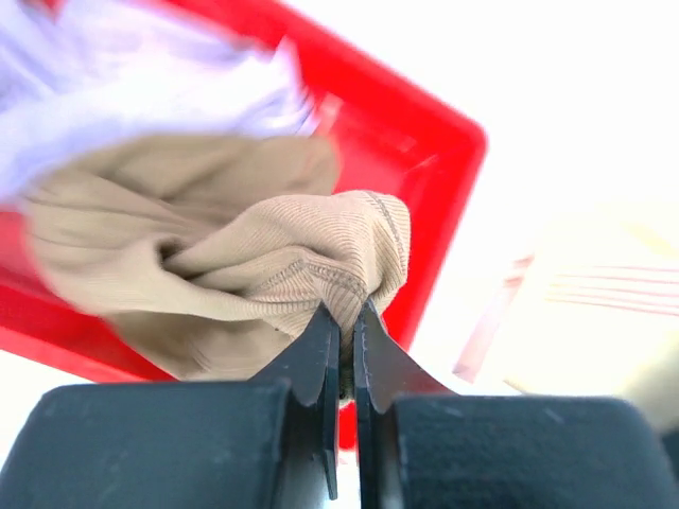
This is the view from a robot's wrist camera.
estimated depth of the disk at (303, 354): Can't see any disk.
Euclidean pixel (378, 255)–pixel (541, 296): 36 cm.
